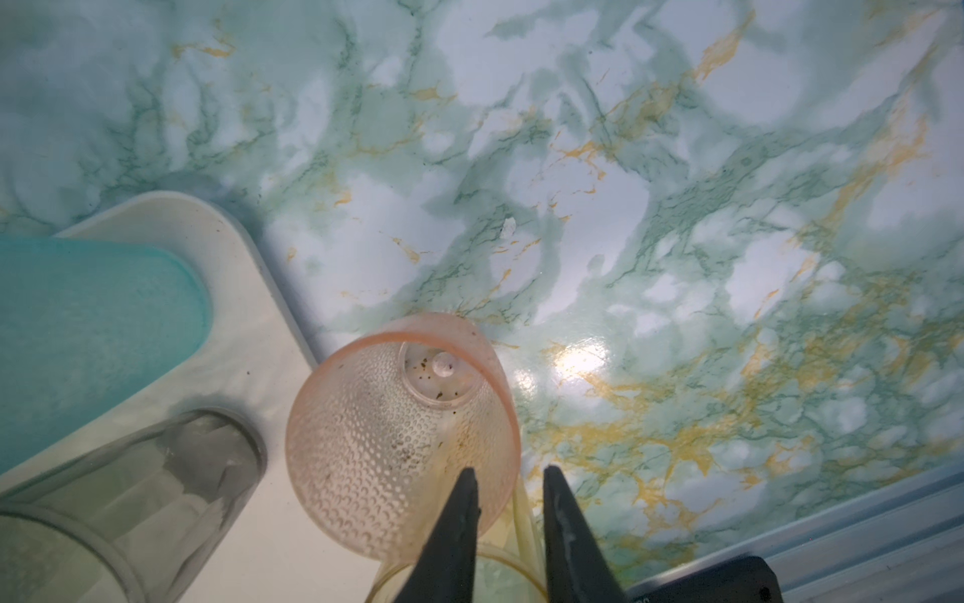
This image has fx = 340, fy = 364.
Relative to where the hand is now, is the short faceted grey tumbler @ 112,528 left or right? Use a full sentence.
In the photo, the short faceted grey tumbler @ 112,528 is found to the left of the gripper.

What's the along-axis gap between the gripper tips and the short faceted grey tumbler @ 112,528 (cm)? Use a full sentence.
For the fingertips to be even with the short faceted grey tumbler @ 112,528, the arm must advance 0.8 cm.

